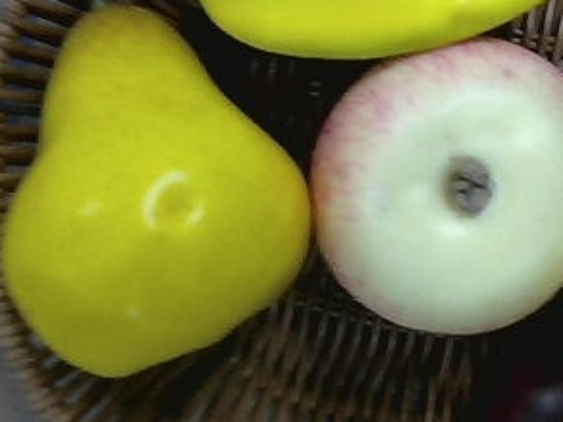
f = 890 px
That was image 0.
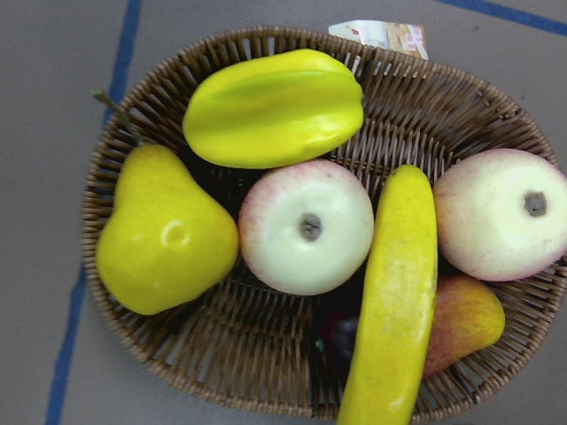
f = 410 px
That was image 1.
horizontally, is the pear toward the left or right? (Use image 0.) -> Left
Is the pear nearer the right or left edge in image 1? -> Left
